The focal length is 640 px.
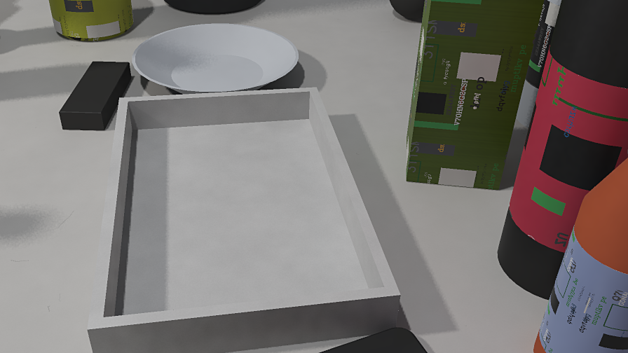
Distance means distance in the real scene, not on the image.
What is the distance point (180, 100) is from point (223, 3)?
280 millimetres

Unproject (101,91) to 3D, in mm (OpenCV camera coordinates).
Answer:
(-193, -77, 583)

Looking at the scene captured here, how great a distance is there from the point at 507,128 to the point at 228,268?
22.7 centimetres

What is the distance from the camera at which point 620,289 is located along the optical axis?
0.995ft

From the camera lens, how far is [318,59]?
0.698 m

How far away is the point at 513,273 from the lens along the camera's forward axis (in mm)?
420

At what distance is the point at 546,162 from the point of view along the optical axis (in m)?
0.369

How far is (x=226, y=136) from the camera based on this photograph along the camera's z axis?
0.555m

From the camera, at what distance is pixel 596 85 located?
329 mm

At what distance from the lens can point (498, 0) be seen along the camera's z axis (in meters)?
0.423

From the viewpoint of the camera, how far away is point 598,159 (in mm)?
348

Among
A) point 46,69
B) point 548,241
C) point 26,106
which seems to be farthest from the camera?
point 46,69

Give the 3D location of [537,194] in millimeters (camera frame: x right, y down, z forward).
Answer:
(132, 11, 382)

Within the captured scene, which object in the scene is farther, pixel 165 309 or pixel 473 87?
pixel 473 87

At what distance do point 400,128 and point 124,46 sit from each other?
33.0cm

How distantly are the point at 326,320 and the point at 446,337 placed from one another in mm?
73

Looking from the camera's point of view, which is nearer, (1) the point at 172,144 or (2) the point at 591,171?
(2) the point at 591,171
